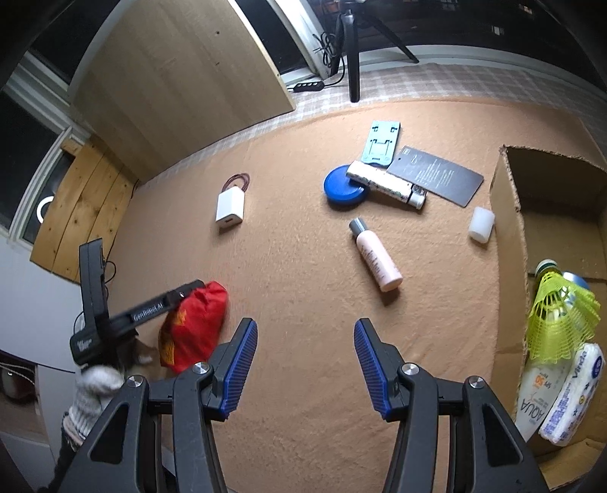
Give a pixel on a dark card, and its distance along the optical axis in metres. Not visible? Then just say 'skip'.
(439, 176), 0.213 meters

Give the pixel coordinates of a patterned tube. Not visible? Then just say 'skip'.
(386, 184)

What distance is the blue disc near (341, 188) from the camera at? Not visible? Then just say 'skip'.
0.244 meters

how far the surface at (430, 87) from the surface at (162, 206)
0.602 meters

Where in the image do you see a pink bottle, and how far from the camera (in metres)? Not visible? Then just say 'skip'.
(375, 258), 0.194 meters

